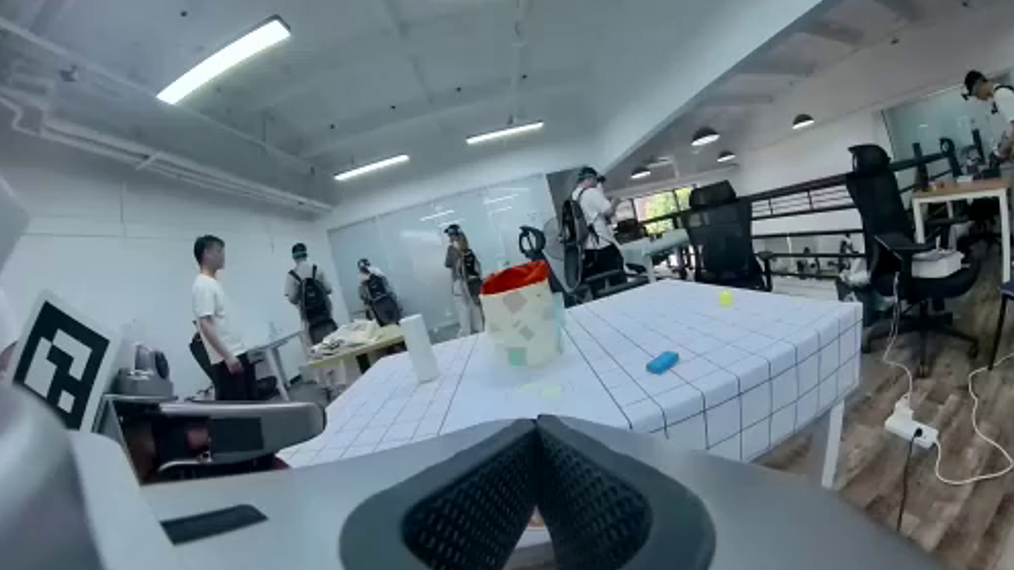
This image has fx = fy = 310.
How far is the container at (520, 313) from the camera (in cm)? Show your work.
True size ≈ 16.5 cm
Edge pixels: (486, 320), (555, 311)
Size in the image = √((555 - 486)² + (320 - 311)²) = 70 px
Depth = focal length · true size / size in the image = 310 · 16.5 / 70 = 73.1 cm
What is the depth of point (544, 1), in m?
3.004
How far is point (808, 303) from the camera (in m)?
0.559
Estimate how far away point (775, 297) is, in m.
0.668
